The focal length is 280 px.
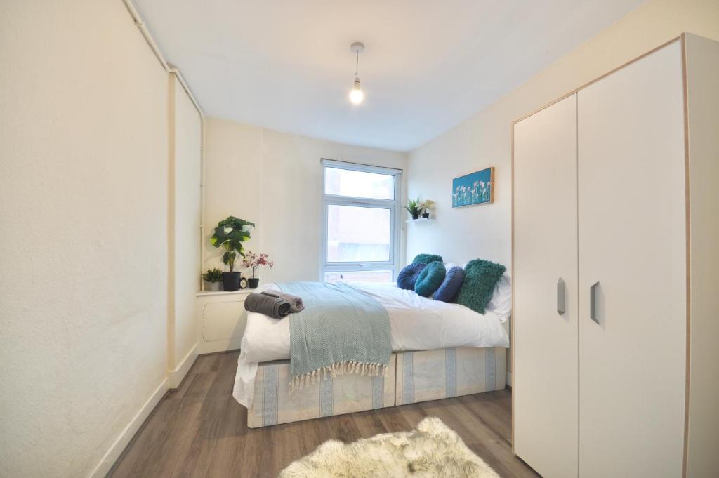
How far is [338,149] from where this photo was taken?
405 cm

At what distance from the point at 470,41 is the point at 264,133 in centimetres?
258

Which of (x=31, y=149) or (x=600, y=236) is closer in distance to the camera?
(x=31, y=149)

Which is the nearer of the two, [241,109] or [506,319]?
[506,319]

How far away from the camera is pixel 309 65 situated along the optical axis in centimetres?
225

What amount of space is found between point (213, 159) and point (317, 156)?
1.30 m

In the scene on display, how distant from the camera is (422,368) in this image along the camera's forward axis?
2.21 meters

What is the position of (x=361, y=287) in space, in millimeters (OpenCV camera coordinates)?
(27, 528, 3088)

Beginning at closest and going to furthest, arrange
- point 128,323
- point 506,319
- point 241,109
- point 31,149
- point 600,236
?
point 31,149, point 600,236, point 128,323, point 506,319, point 241,109

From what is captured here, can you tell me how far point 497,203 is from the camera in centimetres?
271

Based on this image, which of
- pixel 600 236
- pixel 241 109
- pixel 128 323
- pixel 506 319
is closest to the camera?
pixel 600 236

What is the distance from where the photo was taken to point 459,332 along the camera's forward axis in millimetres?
2201

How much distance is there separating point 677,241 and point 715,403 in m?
0.60

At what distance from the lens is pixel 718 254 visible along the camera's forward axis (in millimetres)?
1015

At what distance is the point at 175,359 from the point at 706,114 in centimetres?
336

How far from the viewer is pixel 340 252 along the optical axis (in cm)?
416

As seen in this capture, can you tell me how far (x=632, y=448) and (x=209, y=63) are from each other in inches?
133

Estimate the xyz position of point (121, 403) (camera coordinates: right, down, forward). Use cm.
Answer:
(-134, 93, 160)

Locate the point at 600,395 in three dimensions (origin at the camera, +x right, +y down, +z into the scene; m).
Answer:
(1.04, 0.68, 1.23)

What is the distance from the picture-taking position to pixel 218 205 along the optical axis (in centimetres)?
340

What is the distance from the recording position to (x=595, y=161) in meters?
1.26

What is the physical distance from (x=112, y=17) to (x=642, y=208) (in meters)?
2.63

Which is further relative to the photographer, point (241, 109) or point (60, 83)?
point (241, 109)
